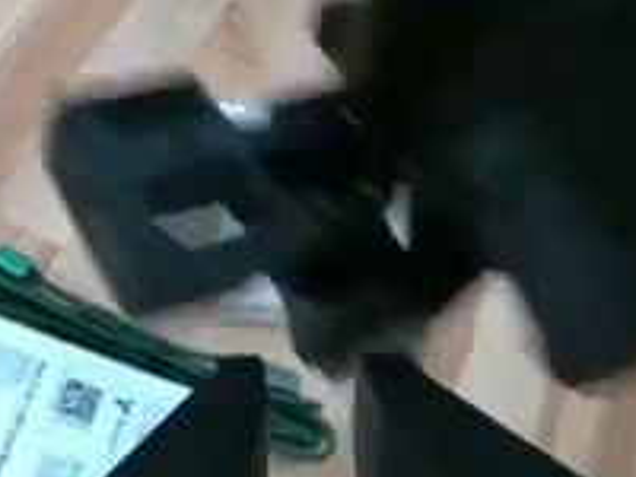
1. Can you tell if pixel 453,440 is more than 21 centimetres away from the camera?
No.
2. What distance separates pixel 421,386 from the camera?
9.7 centimetres.
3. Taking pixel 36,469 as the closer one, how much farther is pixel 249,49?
22.1 centimetres.
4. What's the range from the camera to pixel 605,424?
45.1 centimetres.
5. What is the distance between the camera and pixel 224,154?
20.4 centimetres.
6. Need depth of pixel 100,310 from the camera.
41.0 centimetres.
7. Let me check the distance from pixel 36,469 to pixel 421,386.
25.9 centimetres.
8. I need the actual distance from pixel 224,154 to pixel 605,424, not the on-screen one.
30.0 centimetres.
